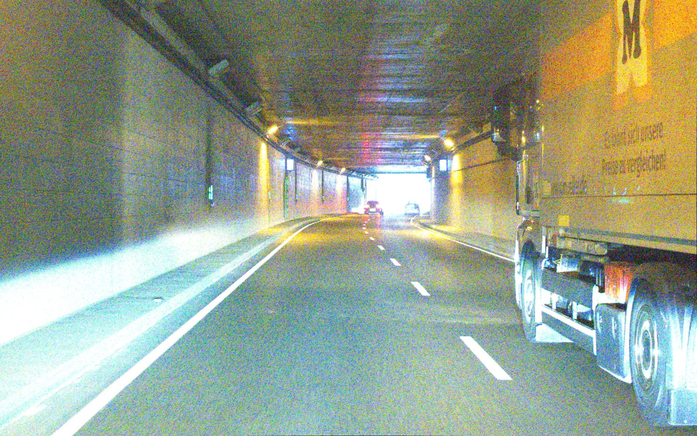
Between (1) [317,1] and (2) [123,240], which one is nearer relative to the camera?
(2) [123,240]

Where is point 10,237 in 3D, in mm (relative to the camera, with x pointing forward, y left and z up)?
(10762, 2902, -200)

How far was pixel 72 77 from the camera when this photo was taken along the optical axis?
513 inches

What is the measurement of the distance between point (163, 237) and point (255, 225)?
774 inches

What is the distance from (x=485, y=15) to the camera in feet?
69.7

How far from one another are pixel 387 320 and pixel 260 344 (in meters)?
3.00

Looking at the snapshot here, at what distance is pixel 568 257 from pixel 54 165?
17.0ft

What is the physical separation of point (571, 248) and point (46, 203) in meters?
5.02

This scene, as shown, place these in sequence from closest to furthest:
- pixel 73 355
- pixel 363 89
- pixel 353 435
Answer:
pixel 353 435 → pixel 73 355 → pixel 363 89

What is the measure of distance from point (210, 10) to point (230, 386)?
38.9 ft

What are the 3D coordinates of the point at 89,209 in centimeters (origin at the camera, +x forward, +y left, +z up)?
(1399, 288, 4)

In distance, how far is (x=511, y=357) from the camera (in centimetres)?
1198

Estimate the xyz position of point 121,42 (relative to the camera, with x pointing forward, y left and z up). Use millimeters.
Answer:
(16037, 2905, 2190)

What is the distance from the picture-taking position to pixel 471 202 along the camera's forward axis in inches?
2364

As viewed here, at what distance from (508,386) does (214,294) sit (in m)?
9.35

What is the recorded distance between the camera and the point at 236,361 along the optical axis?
11453 millimetres

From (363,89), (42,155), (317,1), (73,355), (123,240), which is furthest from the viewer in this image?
(363,89)

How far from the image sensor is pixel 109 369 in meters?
10.8

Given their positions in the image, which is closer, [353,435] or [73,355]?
[353,435]

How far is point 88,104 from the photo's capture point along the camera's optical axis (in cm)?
1395

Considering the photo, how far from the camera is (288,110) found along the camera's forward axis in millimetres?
44065

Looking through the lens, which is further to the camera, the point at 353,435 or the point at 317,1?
the point at 317,1

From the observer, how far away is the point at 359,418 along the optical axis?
8677 millimetres
